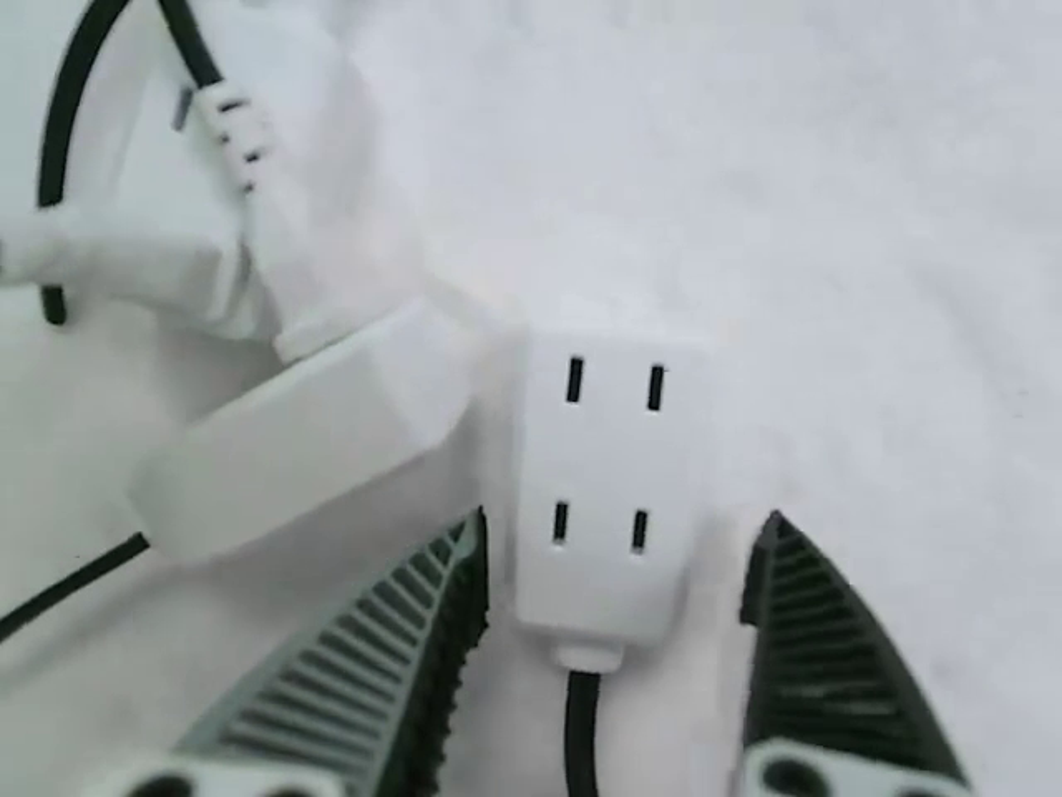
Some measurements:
* **true width of the white plug at [609, 482]:** 27 mm.
* **the white plug at [609, 482] depth from viewpoint:** 113 mm.
* **max dimension of the white plug at [609, 482]:** 54 mm.
